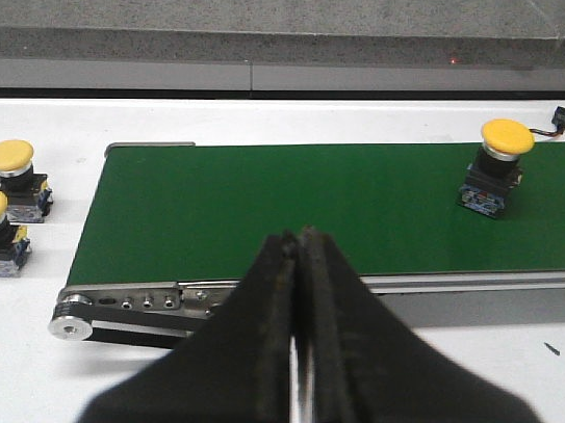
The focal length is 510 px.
Query: Please say if the yellow button located at x=507, y=136 is on the left or right of the tool.
Result: right
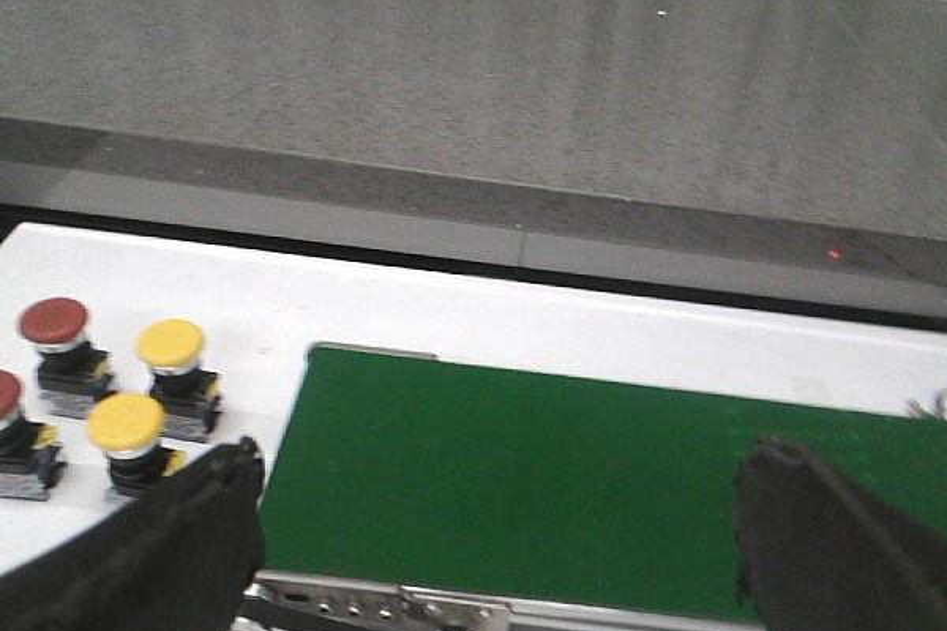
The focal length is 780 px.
Query: Please say if the red button located at x=51, y=322 is on the left or right of the tool.
Result: left
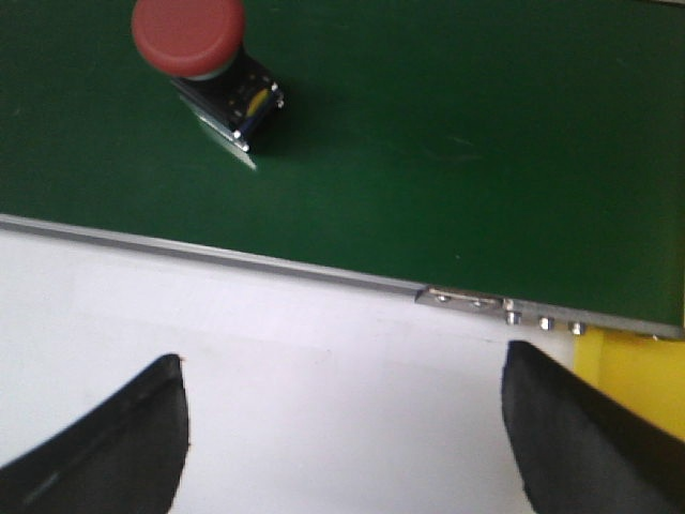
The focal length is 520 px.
Query: Please say if the red button located at x=186, y=38 is on the left or right of the tool.
Result: left
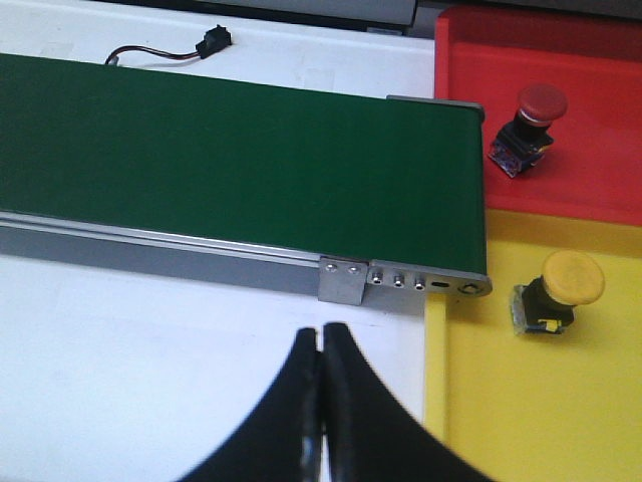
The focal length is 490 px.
Query: Please say if the yellow tray located at x=532, y=407 is on the left or right of the tool.
Result: right
